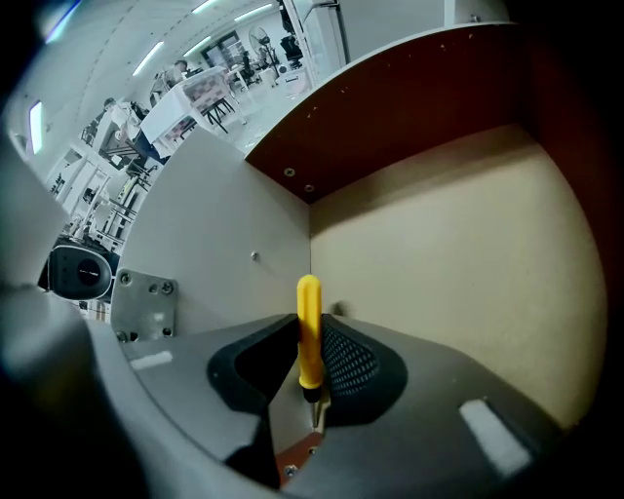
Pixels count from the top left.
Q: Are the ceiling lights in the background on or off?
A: On
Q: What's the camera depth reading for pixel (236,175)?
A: 0.114 metres
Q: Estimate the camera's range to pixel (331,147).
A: 0.115 metres
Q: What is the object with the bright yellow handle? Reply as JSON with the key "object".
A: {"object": "screwdriver"}
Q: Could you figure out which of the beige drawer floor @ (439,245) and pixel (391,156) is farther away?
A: pixel (391,156)
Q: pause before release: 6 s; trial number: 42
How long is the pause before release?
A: The pause before release is 6 s.
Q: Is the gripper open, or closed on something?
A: Closed on something
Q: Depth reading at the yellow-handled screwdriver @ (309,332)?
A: 0.098 metres
